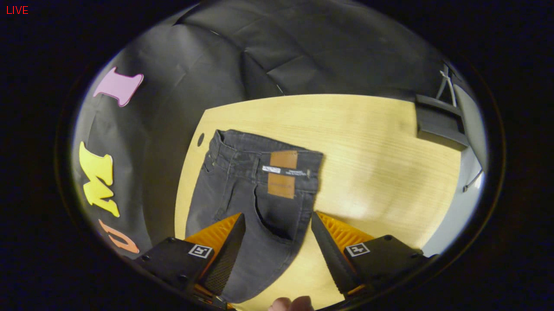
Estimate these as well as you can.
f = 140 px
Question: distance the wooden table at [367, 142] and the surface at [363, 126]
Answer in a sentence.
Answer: They're about 0.02 meters apart.

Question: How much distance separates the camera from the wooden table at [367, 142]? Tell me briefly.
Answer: Roughly 0.12 meters from the viewpoint.

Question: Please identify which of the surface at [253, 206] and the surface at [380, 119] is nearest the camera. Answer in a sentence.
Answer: The surface at [380, 119] is in front.

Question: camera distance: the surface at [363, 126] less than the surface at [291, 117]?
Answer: yes

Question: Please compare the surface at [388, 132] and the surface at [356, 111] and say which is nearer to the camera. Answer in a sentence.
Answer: I'd say the surface at [388, 132].

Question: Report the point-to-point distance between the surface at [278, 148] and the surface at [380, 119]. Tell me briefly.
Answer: Looks like 0.14 meters.

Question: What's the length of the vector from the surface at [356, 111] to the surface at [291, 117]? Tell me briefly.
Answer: Straight line: 0.09 meters.

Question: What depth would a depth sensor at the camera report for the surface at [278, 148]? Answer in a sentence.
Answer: It's roughly 0.19 meters from the lens.

